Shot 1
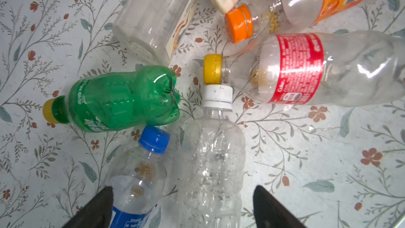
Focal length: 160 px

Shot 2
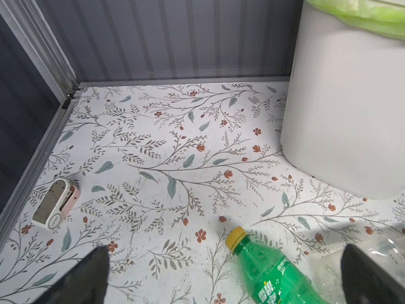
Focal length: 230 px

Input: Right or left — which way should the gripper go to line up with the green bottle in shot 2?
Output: right
